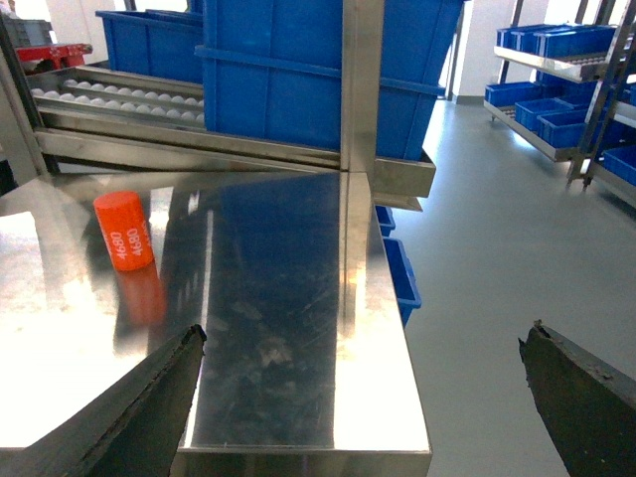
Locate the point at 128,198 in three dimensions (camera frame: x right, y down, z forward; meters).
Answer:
(-0.217, -0.054, 0.437)

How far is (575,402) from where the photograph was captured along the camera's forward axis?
3.21 inches

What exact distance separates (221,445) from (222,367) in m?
0.073

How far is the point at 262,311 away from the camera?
40.0cm

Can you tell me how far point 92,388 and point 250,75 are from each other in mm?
625

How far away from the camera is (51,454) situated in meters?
0.064

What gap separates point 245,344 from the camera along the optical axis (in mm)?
360

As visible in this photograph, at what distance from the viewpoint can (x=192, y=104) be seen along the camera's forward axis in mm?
1063

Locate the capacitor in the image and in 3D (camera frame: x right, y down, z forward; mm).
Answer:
[123, 230], at (-222, -19, 435)

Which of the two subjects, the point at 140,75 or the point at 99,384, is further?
the point at 140,75

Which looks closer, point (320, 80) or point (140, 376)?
point (140, 376)

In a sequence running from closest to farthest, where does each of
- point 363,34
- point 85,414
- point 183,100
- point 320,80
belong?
1. point 85,414
2. point 363,34
3. point 320,80
4. point 183,100

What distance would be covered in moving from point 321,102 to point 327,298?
0.489m

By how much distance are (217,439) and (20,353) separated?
0.208 meters

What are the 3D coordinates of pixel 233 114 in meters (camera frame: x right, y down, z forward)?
(-0.185, -0.268, 0.798)

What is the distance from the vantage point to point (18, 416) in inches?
11.55

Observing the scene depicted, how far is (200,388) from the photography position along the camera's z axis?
1.040ft

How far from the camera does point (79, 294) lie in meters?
0.421
